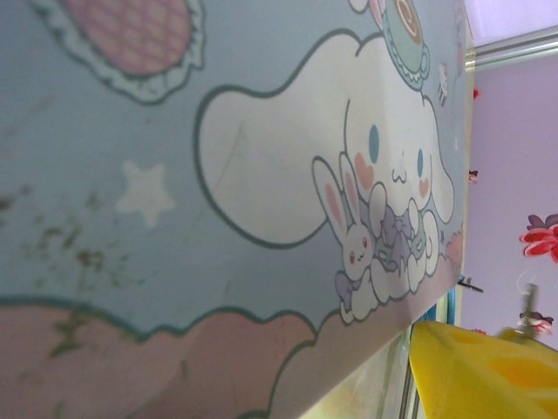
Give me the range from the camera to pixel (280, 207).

6.6 centimeters

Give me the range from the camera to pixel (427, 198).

11.9 centimeters

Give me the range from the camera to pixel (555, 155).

57.6 centimeters

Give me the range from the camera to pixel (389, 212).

9.8 centimeters

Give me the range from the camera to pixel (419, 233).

11.4 centimeters

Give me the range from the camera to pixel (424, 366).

8.6 centimeters

